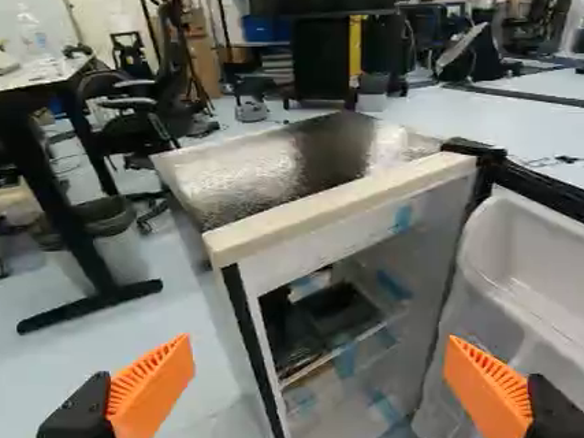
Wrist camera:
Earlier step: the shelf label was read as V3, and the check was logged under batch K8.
Please report the distance between the lens and the fridge at pixel (342, 219). (in meters) Around 0.42 meters.
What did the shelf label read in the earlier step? The shelf label read V3.
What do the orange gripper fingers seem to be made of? They seem to be made of plastic or rubber.
Find the distance between the fridge at pixel (342, 219) and the point at (145, 26). (in meters) ~3.91 meters
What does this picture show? A small open fridge stands on a pale floor in a cluttered workspace, with two orange gripper fingers in the foreground.
Using depth, how far is the point at (167, 108) from the point at (125, 40) (meters)? 1.89 meters
Range to the point at (145, 26) (meters)? It's roughly 3.56 meters from the lens.
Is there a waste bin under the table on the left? Yes, there is a bin with a dark liner under the table on the left.
